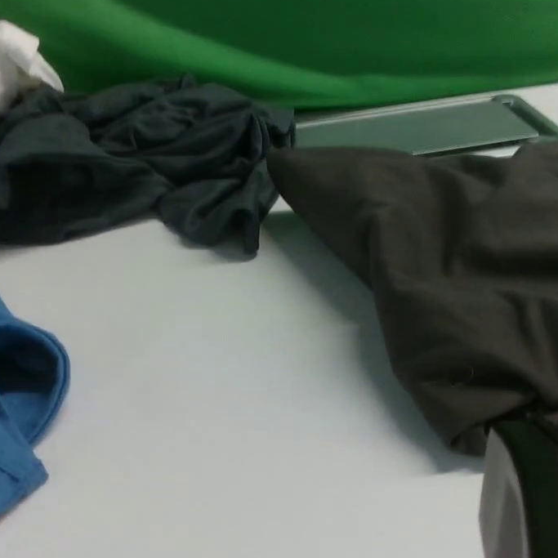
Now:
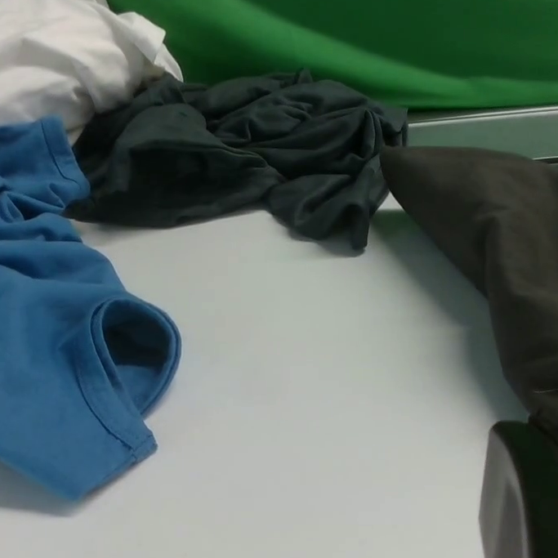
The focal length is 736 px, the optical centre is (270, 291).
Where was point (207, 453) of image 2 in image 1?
[102, 476]
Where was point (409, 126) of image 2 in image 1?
[296, 127]
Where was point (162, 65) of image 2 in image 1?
[39, 75]
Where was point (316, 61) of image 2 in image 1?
[200, 65]
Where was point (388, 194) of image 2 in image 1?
[278, 197]
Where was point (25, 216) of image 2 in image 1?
out of view
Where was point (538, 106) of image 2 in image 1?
[420, 100]
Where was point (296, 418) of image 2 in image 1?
[193, 431]
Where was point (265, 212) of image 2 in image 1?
[157, 221]
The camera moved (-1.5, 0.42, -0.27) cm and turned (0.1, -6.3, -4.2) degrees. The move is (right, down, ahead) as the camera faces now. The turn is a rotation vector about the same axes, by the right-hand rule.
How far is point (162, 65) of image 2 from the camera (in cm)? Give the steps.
Same point in image 1: (39, 75)
Lens distortion: small
Without the rotation = (39, 75) rotated by (-0.1, 6.3, 4.2) degrees = (141, 69)
Parallax in x = 141 − 162 = -21 px
Pixels from centre = 141 − 270 = -129 px
Depth = (focal length × move right − pixels from centre × move ahead) ÷ parallax = (736 × (-1.5) − (-129) × (-0.27)) ÷ (-21) = (-1104 − 34.83) ÷ (-21) = -1138.83 ÷ (-21) = 54.2 cm
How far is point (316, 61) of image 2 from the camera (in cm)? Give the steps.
Same point in image 1: (200, 65)
Lens distortion: small
Without the rotation = (200, 65) rotated by (-0.1, 6.3, 4.2) degrees = (298, 66)
Parallax in x = 298 − 316 = -18 px
Pixels from centre = 298 − 270 = 28 px
Depth = (focal length × move right − pixels from centre × move ahead) ÷ parallax = (736 × (-1.5) − 28 × (-0.27)) ÷ (-18) = (-1104 − (-7.56)) ÷ (-18) = -1096.44 ÷ (-18) = 60.9 cm
